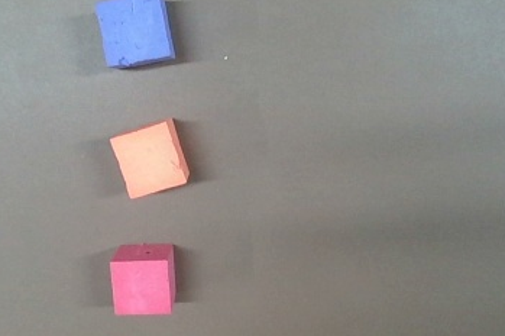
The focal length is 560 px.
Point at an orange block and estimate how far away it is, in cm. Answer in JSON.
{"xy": [148, 152], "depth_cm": 54.6}
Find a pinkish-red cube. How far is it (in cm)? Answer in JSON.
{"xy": [142, 268], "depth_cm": 57.5}
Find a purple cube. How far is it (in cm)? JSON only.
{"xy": [132, 22], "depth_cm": 51.7}
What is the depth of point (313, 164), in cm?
59.8
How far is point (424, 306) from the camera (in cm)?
63.0
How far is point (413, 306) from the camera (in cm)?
63.1
